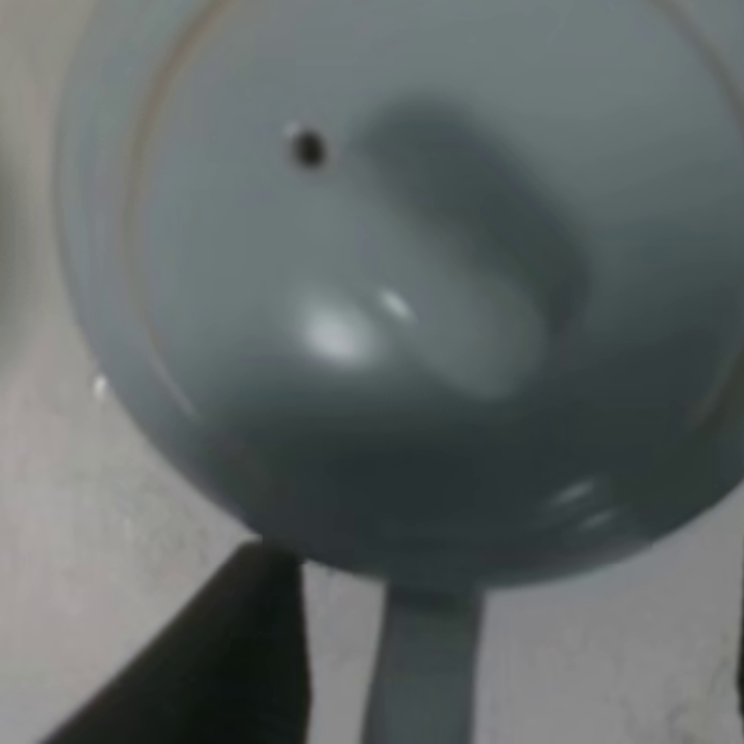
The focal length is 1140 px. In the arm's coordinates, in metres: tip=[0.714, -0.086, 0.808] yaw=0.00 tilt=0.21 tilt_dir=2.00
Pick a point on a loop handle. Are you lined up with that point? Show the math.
Loop handle: at (422, 669)
Spot straight below the gripper: (511, 445)
Offset right in the image ≈ -0.013 m
Offset up in the image ≈ -0.035 m
Image right, in the arm's axes = (cos(yaw), sin(yaw)) = (cos(0.00), sin(0.00)) = (1.000, 0.000)
Image up, in the arm's axes = (-sin(yaw), cos(yaw)) = (0.000, 1.000)
Move = offset right × image right + offset up × image up = -0.013 × (1.000, 0.000) + (-0.035) × (0.000, 1.000) = (-0.013, -0.035) m
Goal = tip + move = (0.714, -0.086) + (-0.013, -0.035) = (0.701, -0.121) m
Length of the move = √((-0.013)² + (-0.035)²) = 0.037 m
Lined up (within 0.02 m)? 0.037 ≥ 0.02, so no
